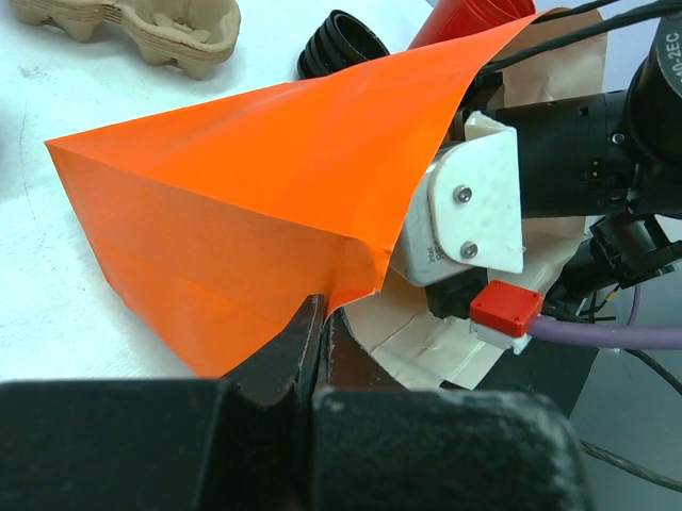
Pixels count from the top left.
Question: closest to cam between the point at column 383, row 414 and the point at column 622, row 484?
Answer: The point at column 383, row 414

Question: Say which is more distant from the camera: the point at column 586, row 246 or the point at column 161, row 349.
Answer: The point at column 586, row 246

Question: Quick one: depth of the point at column 109, row 193? Answer in centimetres.
Answer: About 21.7 cm

Question: From this vantage point, how far off is the point at column 492, row 306? Answer in centimetres.
Answer: About 13.6 cm

Question: What's the camera depth reading for the point at column 280, row 290? Answer in centimetres.
Answer: About 15.7 cm

